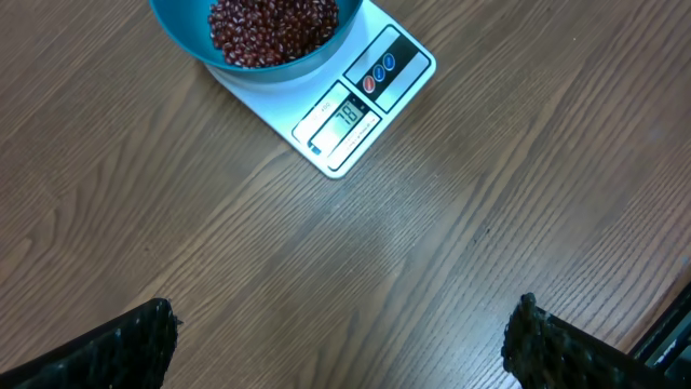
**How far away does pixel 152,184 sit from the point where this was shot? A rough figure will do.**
34 centimetres

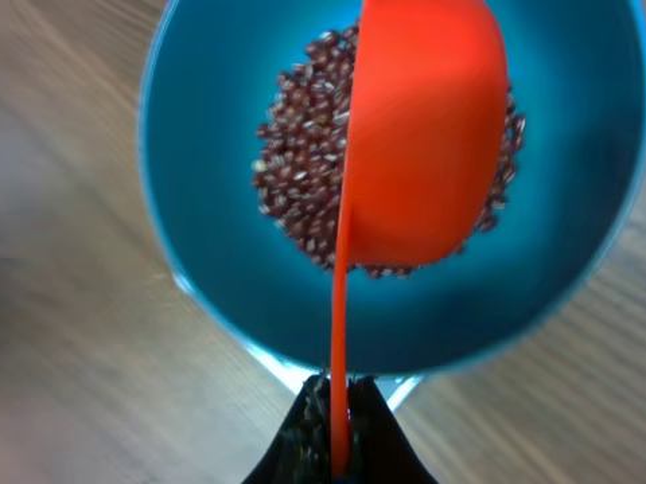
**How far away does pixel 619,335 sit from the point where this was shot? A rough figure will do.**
20 centimetres

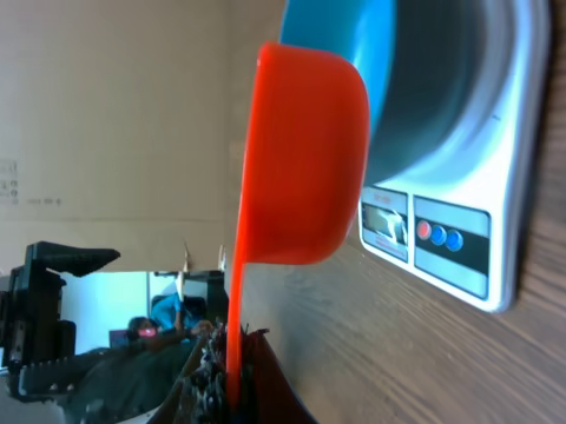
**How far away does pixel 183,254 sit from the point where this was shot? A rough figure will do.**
110 centimetres

